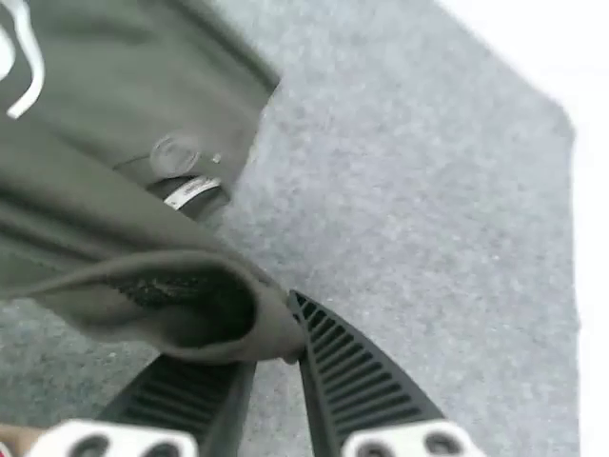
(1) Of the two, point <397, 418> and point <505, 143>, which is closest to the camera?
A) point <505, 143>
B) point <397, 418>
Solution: B
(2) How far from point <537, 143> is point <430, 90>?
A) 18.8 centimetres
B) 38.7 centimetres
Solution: A
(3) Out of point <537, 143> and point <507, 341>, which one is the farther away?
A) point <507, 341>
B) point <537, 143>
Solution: B
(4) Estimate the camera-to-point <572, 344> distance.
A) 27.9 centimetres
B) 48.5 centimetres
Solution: B
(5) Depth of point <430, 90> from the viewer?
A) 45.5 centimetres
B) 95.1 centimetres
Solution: A
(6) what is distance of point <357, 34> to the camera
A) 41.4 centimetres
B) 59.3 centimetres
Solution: A
